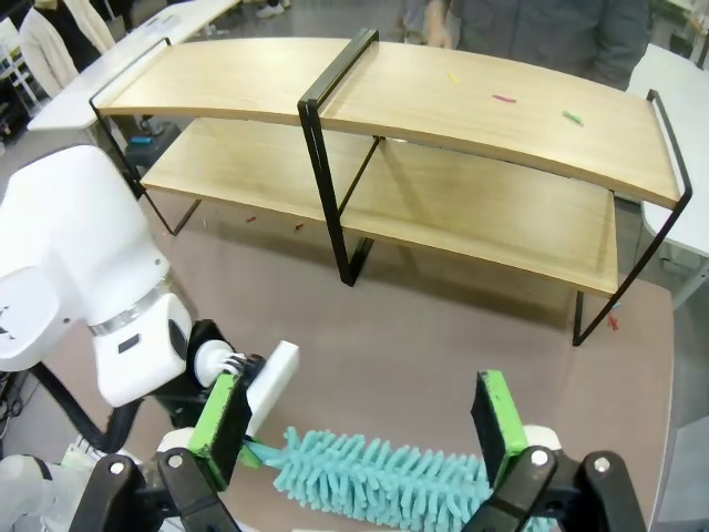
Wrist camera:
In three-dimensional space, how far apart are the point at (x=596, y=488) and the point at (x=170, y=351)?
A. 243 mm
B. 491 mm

A.

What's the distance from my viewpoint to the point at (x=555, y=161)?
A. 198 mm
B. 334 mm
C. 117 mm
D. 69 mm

B.

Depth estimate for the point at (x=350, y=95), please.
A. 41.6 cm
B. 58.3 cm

A.

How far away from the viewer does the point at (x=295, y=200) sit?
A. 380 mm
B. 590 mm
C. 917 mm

B.

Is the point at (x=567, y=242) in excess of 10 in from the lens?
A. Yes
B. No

A.

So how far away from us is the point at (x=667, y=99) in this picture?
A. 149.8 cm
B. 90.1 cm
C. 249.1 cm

B.

